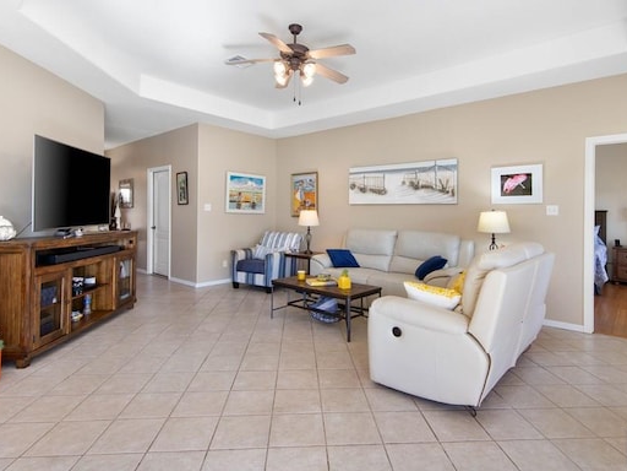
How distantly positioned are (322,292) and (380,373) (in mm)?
1244

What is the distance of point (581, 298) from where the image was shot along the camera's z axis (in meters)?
3.58

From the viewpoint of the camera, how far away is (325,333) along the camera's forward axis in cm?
356

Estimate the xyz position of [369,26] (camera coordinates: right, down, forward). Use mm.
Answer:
(496, -1843, 3194)

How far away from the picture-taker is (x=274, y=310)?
4368 millimetres

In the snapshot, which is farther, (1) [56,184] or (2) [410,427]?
(1) [56,184]

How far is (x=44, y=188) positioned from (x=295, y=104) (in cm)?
347

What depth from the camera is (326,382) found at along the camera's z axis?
250 cm

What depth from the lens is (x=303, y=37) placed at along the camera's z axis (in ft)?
11.2

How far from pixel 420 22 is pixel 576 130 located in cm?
196

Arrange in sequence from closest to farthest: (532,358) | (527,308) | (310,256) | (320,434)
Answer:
(320,434) < (527,308) < (532,358) < (310,256)

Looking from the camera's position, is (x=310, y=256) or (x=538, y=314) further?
(x=310, y=256)

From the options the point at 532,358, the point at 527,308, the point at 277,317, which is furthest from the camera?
the point at 277,317

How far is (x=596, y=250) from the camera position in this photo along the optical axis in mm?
5362

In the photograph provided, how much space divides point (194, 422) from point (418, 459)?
119cm

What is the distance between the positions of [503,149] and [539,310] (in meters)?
2.04

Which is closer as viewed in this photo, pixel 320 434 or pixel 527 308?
pixel 320 434

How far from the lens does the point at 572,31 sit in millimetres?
3135

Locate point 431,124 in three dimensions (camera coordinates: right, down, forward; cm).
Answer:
(154, -144, 466)

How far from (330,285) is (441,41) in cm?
258

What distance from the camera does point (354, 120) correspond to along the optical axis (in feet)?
17.4

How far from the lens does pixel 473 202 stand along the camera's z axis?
171 inches

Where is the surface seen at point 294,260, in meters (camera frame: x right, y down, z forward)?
(-0.27, 0.37, 5.38)
